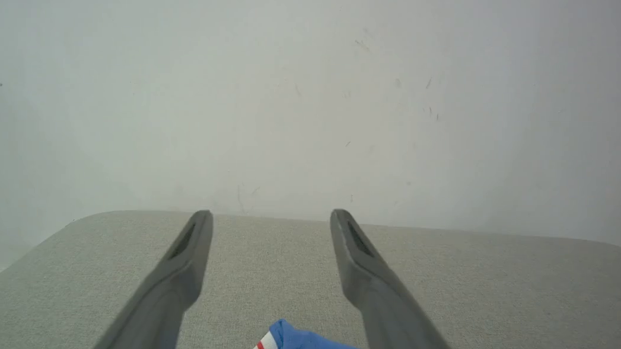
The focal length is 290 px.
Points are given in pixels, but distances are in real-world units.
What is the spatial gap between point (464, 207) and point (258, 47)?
0.592 meters

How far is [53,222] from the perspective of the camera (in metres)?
0.698

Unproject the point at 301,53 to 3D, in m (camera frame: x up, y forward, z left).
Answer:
(0.238, 0.573, 0.020)

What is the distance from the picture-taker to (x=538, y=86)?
2.043ft

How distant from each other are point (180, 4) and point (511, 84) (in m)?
0.671

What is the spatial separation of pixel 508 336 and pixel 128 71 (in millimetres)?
735

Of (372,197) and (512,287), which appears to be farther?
(372,197)

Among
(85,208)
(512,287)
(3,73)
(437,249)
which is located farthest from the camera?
(85,208)

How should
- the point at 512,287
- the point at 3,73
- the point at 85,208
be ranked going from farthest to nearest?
the point at 85,208, the point at 3,73, the point at 512,287

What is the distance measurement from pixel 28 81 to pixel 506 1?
0.974 m

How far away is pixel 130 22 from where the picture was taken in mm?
530

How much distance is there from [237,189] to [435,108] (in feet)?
1.529

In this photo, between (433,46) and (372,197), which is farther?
(372,197)

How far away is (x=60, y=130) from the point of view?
0.603m

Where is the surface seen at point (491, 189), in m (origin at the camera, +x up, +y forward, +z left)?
(-0.035, 0.712, -0.418)

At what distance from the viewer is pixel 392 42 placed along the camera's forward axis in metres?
0.576

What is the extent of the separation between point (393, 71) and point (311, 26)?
0.602 ft

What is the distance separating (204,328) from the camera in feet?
0.903

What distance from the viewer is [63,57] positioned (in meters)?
0.543

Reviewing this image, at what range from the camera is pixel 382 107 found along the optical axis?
0.622 m

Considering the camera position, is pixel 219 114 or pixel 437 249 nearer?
pixel 437 249

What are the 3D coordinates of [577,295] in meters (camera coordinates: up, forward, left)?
(-0.150, 0.376, -0.331)

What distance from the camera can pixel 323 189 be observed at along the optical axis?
69.0cm
